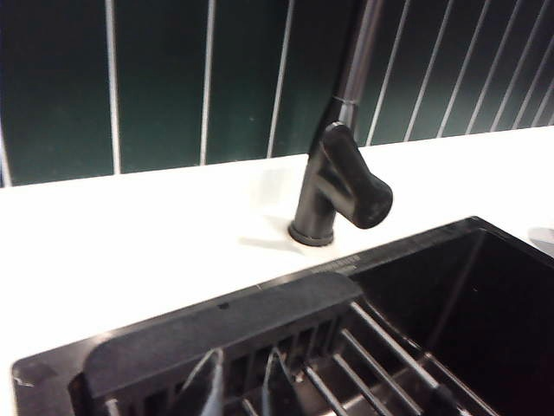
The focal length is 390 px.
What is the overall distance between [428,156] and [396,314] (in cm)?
25.1

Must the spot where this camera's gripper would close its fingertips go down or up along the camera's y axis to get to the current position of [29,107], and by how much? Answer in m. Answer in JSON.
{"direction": "up", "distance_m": 0.110}

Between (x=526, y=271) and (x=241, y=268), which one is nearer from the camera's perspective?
(x=241, y=268)

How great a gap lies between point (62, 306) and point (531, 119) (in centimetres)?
81.7

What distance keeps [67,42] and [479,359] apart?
0.552 meters

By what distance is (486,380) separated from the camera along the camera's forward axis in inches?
19.64

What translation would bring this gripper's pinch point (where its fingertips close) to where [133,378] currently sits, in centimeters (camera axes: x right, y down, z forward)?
(-7.9, 6.1, 13.6)

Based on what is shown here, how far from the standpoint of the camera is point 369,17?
302 mm

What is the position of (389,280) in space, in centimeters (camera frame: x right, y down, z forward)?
(10.7, 7.3, 40.1)

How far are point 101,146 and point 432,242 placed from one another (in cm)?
34.0

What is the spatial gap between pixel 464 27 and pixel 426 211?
9.50 inches

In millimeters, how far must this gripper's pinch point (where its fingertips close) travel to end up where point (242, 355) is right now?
195

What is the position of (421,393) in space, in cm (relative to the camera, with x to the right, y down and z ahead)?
(10.0, 13.4, 28.7)

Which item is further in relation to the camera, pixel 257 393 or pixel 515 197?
pixel 515 197

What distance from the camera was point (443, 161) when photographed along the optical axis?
0.609m

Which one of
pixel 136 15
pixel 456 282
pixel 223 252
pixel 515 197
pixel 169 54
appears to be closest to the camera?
pixel 136 15

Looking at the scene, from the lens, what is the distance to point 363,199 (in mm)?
311

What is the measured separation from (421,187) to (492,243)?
13.5 cm

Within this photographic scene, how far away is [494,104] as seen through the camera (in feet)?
2.112

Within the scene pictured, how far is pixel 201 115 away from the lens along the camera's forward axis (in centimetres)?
35.5

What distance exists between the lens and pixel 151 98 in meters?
0.324

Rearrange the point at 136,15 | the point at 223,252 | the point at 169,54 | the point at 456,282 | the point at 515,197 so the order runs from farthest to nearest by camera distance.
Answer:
1. the point at 515,197
2. the point at 456,282
3. the point at 223,252
4. the point at 169,54
5. the point at 136,15

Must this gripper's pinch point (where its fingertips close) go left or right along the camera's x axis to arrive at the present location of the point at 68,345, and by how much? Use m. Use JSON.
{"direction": "left", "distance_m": 0.124}

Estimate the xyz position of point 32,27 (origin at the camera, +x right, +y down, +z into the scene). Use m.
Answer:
(-0.168, -0.121, 0.262)

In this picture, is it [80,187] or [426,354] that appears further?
[426,354]

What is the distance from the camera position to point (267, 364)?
1.001 feet

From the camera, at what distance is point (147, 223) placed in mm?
361
